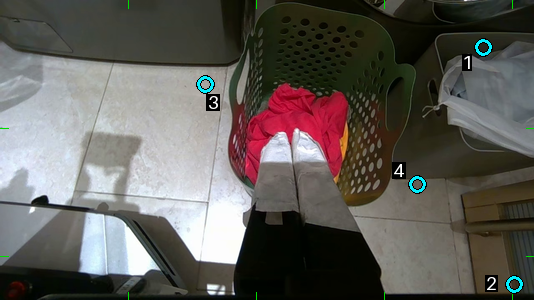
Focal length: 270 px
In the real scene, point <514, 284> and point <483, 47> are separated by fifty-three centimetres, point to point.
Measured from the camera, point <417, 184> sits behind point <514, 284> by seventeen centimetres.
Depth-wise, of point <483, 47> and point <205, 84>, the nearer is point <483, 47>.
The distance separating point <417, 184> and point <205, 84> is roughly sixty-seven centimetres.
